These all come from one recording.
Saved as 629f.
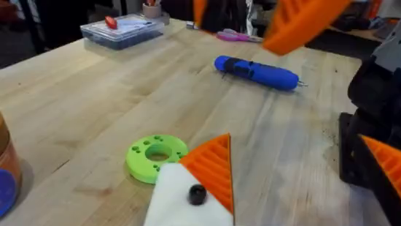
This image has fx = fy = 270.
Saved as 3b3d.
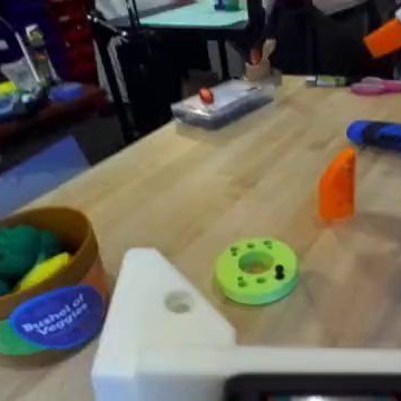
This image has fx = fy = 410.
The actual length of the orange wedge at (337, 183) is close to 83 mm.
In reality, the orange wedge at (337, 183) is 42 mm wide.
